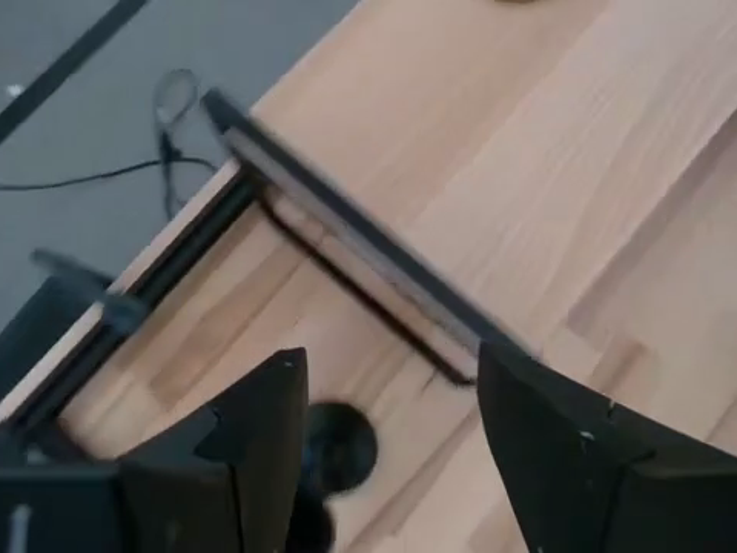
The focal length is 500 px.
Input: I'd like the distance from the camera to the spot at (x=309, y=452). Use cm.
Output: 36.0 centimetres
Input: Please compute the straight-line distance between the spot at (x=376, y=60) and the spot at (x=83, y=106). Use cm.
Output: 140.8 centimetres
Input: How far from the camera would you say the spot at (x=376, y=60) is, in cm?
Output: 27.2 centimetres
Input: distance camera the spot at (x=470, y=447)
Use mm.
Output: 370 millimetres
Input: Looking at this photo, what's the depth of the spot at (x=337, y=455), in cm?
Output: 36.1 centimetres
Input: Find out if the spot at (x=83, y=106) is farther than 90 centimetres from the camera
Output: Yes
